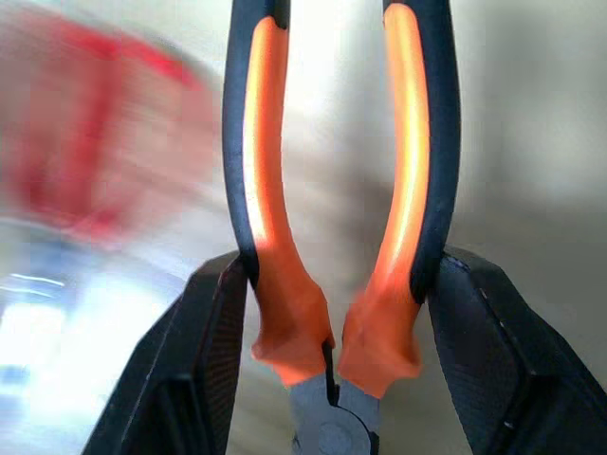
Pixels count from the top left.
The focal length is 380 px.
Please report the distance between the lens and the surface at <123, 113>.
(a) 83mm (b) 168mm (c) 41mm (d) 340mm
b

Is it the case that the surface at <496, 427> lies farther from the camera than the pliers near <286, 284>?
(a) No (b) Yes
a

Can you tell how far the surface at <83, 135> is from the camera?
(a) 96mm (b) 298mm (c) 170mm
c

Depth to the surface at <385, 325>, please.
(a) 45mm (b) 83mm
b

Report the depth value at the surface at <374, 331>.
(a) 41mm (b) 84mm (c) 20mm (d) 173mm
b

Depth-wise, the surface at <208, 308> or the surface at <331, 390>: which comes first?
(a) the surface at <331, 390> (b) the surface at <208, 308>
b

